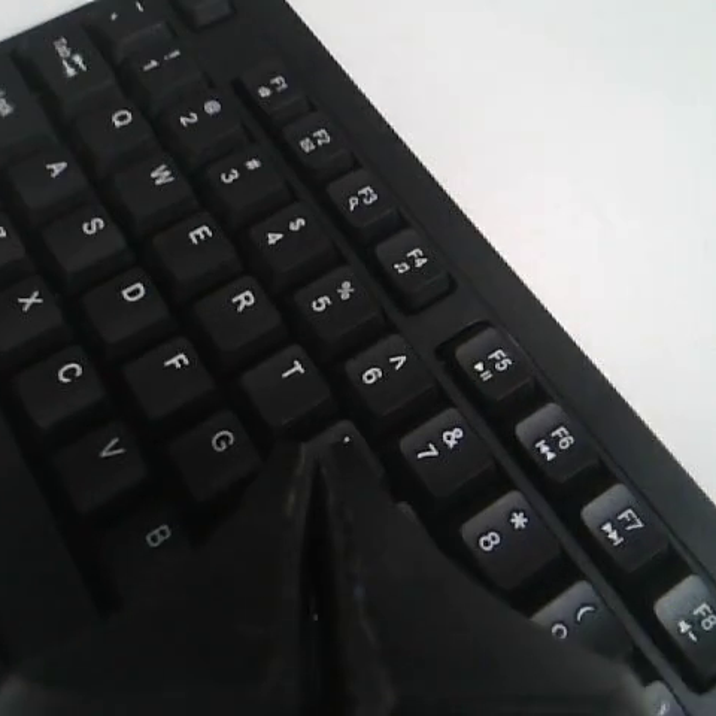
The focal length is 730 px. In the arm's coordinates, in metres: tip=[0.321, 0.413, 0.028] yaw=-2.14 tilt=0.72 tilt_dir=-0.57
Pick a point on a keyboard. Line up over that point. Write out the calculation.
Keyboard: at (142, 252)
Spot straight below the gripper: (310, 542)
Gap right in the image ≈ -0.038 m
Gap up in the image ≈ 0.061 m
Image right, in the arm's axes = (cos(yaw), sin(yaw)) = (cos(-2.14), sin(-2.14)) = (-0.539, -0.842)
Image up, in the arm's axes = (-sin(yaw), cos(yaw)) = (0.842, -0.539)
Move = gap right · image right + gap up · image up = -0.038 · (-0.539, -0.842) + 0.061 · (0.842, -0.539) = (0.072, -0.001) m
Target = tip + move = (0.321, 0.413) + (0.072, -0.001) = (0.393, 0.412) m
Length of the move = √(0.072² + (-0.001)²) = 0.072 m
Lined up to begin with (within 0.02 m)? 0.072 ≥ 0.02, so no
